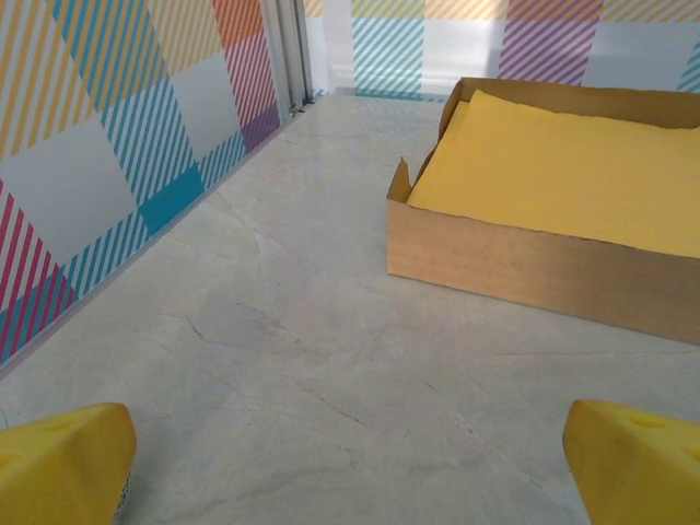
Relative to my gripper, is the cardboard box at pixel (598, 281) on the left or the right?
right

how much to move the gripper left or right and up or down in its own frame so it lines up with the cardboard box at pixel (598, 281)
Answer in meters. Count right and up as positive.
0.13, -0.03

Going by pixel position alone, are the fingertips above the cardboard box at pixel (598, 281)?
no

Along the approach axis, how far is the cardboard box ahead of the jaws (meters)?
0.12

